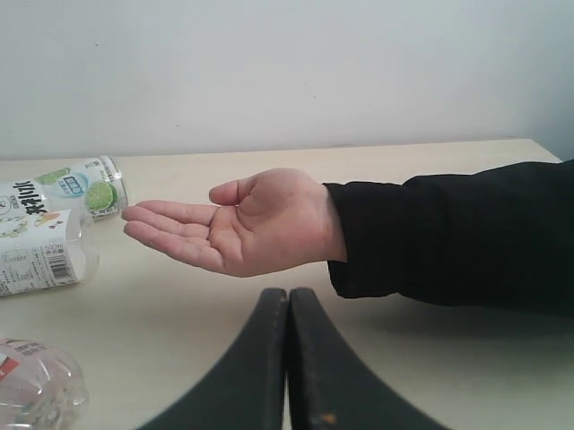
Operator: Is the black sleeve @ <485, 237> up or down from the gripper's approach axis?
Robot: down
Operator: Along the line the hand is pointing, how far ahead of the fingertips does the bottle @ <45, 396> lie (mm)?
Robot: 155 mm
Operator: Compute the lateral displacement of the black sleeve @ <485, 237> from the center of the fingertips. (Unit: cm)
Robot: right by 12.4 cm
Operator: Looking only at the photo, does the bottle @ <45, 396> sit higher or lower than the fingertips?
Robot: lower
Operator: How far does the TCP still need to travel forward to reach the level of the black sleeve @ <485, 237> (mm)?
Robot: 149 mm
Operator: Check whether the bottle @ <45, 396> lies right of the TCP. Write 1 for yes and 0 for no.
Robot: 0
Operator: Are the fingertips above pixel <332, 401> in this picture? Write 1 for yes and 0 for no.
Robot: 1
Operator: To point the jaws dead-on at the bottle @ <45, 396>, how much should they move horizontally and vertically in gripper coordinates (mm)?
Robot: left by 175 mm / down by 175 mm
